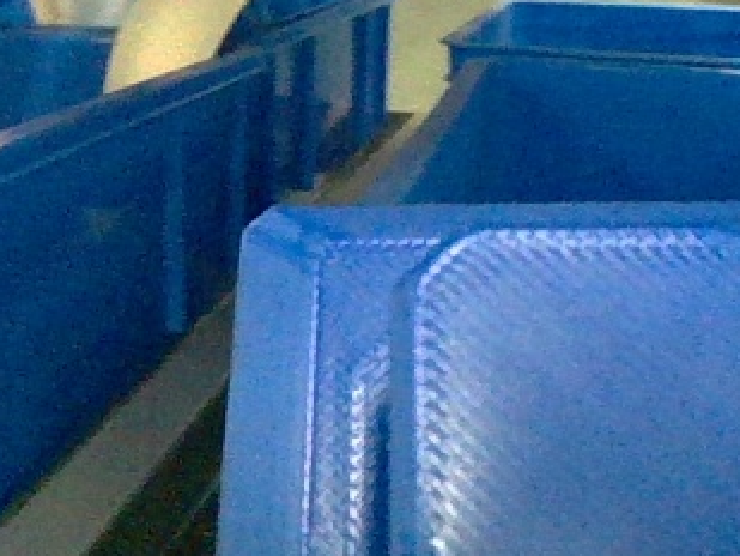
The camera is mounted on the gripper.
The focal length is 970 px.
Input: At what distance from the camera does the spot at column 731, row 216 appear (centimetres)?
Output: 6.6 cm
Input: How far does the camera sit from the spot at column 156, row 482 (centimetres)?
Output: 43.5 cm
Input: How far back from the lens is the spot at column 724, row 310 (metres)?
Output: 0.063 m
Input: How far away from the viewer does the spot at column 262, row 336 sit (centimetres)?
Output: 6.5 cm
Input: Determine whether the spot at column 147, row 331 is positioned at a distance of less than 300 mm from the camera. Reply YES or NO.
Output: NO
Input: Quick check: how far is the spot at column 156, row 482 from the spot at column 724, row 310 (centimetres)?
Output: 40.0 cm
